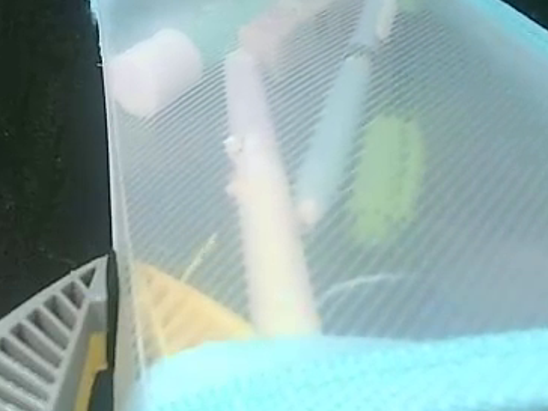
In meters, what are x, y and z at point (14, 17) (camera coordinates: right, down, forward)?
(-0.104, -0.076, 0.265)

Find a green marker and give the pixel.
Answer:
[389,181]

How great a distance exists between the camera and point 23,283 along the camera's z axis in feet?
0.885

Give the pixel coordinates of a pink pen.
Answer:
(265, 238)

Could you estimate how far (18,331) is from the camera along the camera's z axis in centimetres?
11.3

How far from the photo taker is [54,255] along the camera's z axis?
271mm

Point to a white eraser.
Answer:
(152, 70)

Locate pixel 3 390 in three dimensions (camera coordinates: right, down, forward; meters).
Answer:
(-0.040, 0.027, 0.098)

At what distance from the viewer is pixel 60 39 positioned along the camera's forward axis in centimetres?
26.7

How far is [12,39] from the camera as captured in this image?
0.870ft

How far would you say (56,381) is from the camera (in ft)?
0.339

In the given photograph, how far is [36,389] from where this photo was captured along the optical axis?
0.101 m

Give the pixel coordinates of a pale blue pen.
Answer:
(339,119)

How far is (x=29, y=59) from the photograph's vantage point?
266mm
